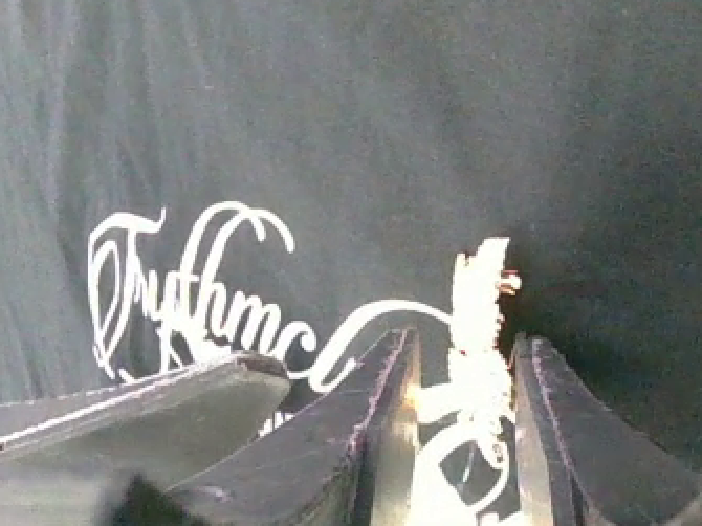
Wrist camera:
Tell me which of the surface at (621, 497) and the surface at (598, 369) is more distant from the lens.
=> the surface at (598, 369)
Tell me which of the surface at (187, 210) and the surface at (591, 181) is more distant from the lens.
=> the surface at (187, 210)
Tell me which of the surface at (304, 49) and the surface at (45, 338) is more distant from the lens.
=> the surface at (45, 338)
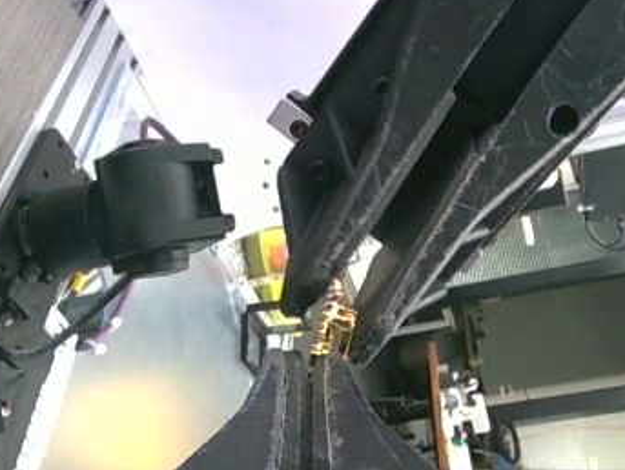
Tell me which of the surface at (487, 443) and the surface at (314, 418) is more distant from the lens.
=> the surface at (487, 443)
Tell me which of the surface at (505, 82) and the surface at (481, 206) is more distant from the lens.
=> the surface at (505, 82)
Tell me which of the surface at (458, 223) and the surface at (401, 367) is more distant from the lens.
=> the surface at (401, 367)
